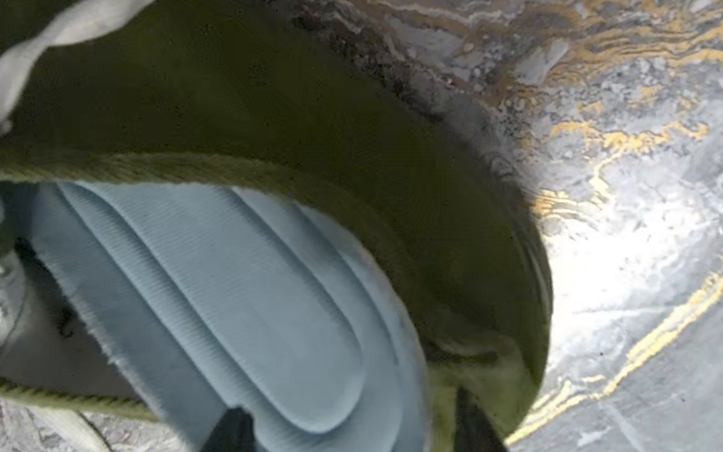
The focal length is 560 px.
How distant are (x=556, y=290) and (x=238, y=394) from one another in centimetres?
9.8

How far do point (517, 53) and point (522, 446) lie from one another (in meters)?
0.124

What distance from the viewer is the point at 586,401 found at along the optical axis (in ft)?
0.626

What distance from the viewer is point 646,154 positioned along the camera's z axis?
0.157 m

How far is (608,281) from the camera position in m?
0.174

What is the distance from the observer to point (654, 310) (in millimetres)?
173

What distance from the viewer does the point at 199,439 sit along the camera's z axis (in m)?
0.155

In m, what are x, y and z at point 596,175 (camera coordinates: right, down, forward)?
(0.068, -0.015, 0.163)

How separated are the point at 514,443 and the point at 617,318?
0.184ft

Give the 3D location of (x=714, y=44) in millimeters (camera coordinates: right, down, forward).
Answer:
(92, -45, 142)

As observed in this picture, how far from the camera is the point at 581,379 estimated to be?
18.8cm

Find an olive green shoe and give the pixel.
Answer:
[232, 102]

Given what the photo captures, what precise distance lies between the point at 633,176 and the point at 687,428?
7.7cm

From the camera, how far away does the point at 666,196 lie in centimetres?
15.9

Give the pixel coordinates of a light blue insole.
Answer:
(240,310)

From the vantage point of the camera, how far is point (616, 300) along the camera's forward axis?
17.5 centimetres
